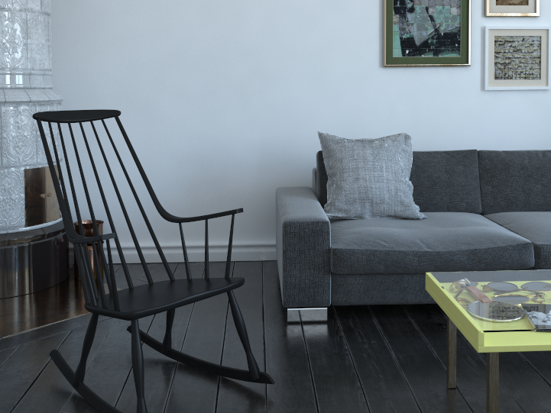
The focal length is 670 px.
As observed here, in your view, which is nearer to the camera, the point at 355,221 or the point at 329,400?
the point at 329,400

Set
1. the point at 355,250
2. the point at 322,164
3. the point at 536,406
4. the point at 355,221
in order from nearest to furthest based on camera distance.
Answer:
the point at 536,406, the point at 355,250, the point at 355,221, the point at 322,164

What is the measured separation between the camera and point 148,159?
4202 mm

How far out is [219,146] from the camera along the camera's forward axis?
4203mm

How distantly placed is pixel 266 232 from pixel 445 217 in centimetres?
119

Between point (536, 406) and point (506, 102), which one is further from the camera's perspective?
point (506, 102)

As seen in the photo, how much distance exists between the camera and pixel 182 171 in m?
4.22

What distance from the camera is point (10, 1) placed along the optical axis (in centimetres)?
347

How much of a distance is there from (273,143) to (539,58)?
1780 millimetres

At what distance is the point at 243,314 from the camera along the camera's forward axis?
11.0 feet

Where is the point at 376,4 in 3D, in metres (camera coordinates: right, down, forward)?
(0.63, -1.26, 4.07)

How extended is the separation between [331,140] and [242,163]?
74 cm

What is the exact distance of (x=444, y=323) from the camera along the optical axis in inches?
125

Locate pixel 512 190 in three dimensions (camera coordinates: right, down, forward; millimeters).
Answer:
(1365, -91, 3859)

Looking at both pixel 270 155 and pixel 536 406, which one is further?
pixel 270 155

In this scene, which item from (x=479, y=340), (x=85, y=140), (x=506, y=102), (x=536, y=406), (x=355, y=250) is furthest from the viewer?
(x=506, y=102)

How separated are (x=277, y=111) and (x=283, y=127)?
0.11 metres

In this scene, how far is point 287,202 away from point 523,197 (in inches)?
54.8

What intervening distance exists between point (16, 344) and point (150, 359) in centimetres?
63

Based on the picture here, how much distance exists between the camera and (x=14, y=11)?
11.4 ft

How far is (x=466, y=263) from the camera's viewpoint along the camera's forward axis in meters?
3.14

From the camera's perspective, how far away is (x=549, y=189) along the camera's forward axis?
12.6 feet

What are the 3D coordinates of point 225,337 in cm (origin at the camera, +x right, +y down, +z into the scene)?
(-21, 57, 306)
